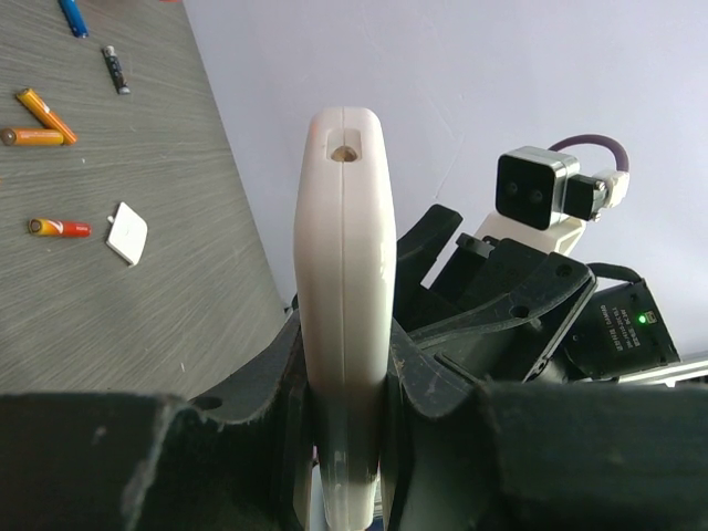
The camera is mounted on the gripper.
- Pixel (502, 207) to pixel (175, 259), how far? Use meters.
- Close to 0.319 m.
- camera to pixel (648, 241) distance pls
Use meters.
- The depth is 0.742 m.
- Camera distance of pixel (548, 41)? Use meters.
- Around 0.670 m.
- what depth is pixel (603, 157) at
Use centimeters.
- It's 71.2 cm away.
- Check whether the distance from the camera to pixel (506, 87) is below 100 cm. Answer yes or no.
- Yes
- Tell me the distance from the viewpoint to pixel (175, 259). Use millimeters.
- Roughly 435 mm from the viewpoint.
